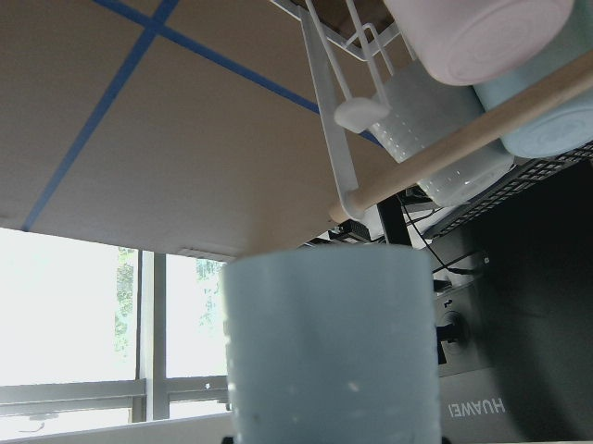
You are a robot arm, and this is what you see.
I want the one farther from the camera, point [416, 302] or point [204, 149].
point [204, 149]
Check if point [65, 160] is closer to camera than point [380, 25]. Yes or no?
no
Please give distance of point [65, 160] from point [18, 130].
around 2.2 in
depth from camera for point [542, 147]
around 9.6 in
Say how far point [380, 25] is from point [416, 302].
around 11.9 in
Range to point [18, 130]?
around 15.9 in
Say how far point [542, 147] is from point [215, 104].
around 11.0 in
